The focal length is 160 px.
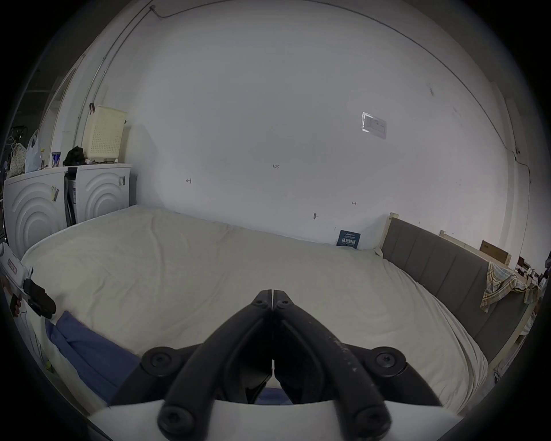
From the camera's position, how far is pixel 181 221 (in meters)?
0.922

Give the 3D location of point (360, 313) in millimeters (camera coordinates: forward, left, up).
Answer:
(447, -286, -312)

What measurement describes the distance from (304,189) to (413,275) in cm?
88.4

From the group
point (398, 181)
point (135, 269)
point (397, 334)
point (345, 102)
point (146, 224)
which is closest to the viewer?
point (397, 334)

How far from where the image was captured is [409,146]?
0.963m

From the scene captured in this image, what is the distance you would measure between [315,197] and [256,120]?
68.6 centimetres

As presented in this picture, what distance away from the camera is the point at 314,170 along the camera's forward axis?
1.063 metres

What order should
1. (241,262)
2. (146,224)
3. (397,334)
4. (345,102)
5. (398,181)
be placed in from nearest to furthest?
1. (397,334)
2. (241,262)
3. (146,224)
4. (345,102)
5. (398,181)

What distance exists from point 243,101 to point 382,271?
143.6 cm

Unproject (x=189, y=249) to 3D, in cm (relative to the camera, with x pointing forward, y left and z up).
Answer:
(63.7, 37.3, -12.5)

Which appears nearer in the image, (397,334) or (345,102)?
(397,334)

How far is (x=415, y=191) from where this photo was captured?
104.5cm

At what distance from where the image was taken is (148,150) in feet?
3.469

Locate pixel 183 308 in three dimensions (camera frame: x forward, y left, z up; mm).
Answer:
(347, 246, -233)

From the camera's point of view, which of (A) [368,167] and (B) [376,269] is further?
(A) [368,167]

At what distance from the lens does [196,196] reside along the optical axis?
1132 millimetres

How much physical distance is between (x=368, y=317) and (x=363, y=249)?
2.786 feet

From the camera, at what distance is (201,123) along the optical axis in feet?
3.300

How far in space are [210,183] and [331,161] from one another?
0.871m

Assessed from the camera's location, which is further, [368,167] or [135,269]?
[368,167]

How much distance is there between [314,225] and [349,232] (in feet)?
0.931

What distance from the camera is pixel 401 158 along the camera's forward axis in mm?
996

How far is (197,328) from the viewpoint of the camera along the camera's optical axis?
30.6 centimetres
